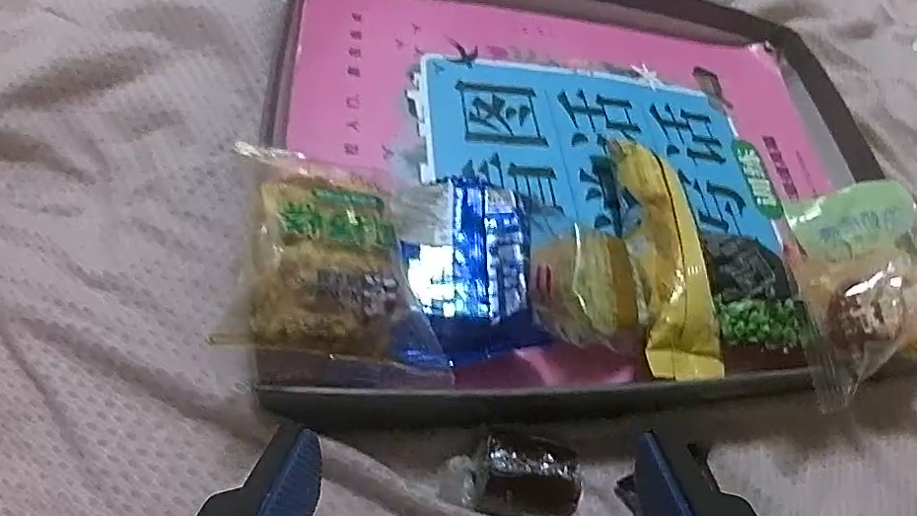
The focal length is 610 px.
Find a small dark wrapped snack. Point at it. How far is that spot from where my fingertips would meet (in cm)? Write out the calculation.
Where the fingertips would meet: at (483, 437), depth ~ 13.1 cm
Small dark wrapped snack: at (522, 472), depth ~ 16.8 cm
Ahead = object depth - fingertip depth = 16.8 - 13.1 = 3.7 cm
Right of the fingertips ~ 1.1 cm
Down from the fingertips ~ 2.0 cm
Straight-line distance = sqrt(ahead**2 + right**2 + down**2) = sqrt(3.7**2 + 1.1**2 + 2.0**2) = 4.3 cm
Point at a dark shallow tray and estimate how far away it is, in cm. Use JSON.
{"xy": [566, 398], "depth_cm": 17.4}
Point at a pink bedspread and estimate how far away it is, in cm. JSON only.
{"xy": [4, 195], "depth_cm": 18.3}
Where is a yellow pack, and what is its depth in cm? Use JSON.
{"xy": [670, 255], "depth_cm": 20.7}
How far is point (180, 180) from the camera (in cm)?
20.2
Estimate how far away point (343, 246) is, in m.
0.16
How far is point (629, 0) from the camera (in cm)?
31.4
